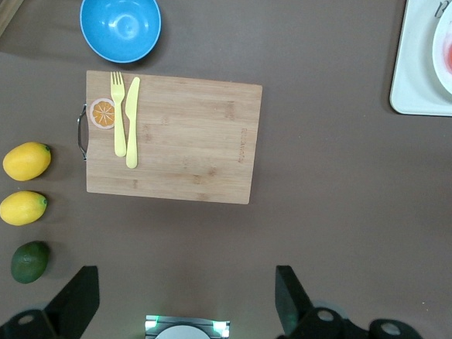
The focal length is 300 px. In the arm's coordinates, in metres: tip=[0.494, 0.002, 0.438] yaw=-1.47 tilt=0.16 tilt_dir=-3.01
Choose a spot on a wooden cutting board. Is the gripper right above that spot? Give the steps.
Wooden cutting board: at (196, 124)
Going straight down, the gripper lands at: (199, 136)
Gap right in the image ≈ -0.006 m
Gap up in the image ≈ 0.023 m
Image right, in the arm's axes = (cos(yaw), sin(yaw)) = (cos(-1.47), sin(-1.47)) = (0.101, -0.995)
Image up, in the arm's axes = (-sin(yaw), cos(yaw)) = (0.995, 0.101)
Move = gap right × image right + gap up × image up = -0.006 × (0.101, -0.995) + 0.023 × (0.995, 0.101) = (0.022, 0.008) m
New position = tip + move = (0.494, 0.002) + (0.022, 0.008) = (0.516, 0.010) m
Distance to move = √(0.022² + 0.008²) = 0.023 m
Lined up (within 0.02 m)? 0.023 ≥ 0.02, so no
